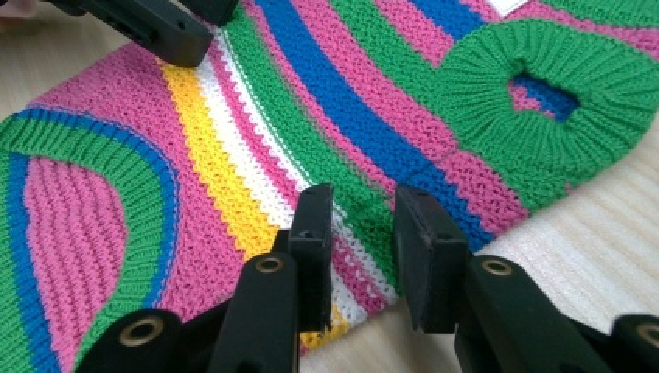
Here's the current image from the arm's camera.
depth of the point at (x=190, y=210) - 0.124 meters
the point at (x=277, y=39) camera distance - 0.144 meters
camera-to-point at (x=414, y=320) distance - 0.076 meters
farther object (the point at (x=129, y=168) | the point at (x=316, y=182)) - the point at (x=129, y=168)
